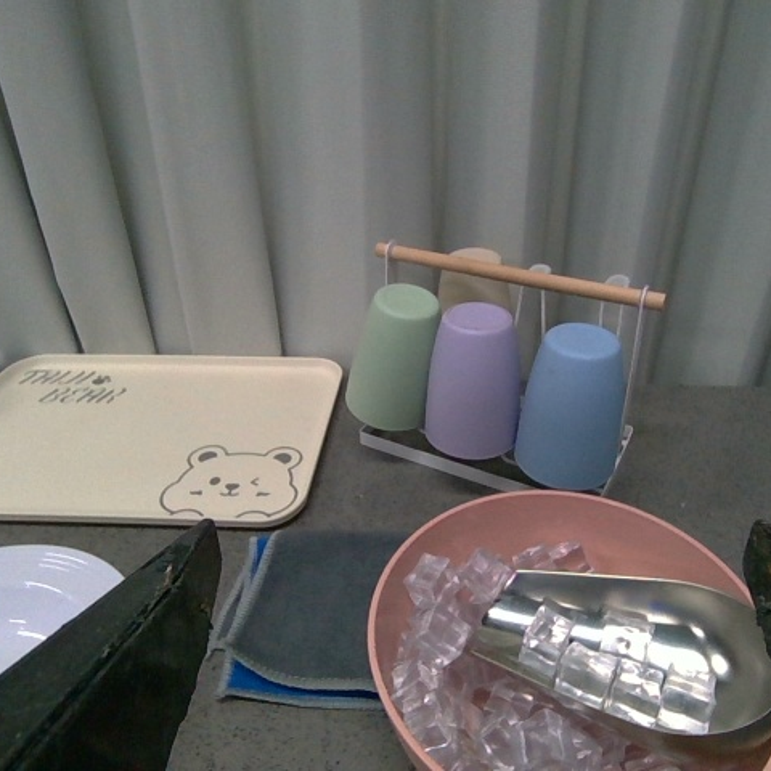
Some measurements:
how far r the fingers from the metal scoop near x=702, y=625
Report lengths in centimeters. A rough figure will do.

Approximately 26 cm.

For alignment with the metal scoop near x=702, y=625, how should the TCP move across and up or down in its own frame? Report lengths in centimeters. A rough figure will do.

Right: 13 cm, down: 18 cm.

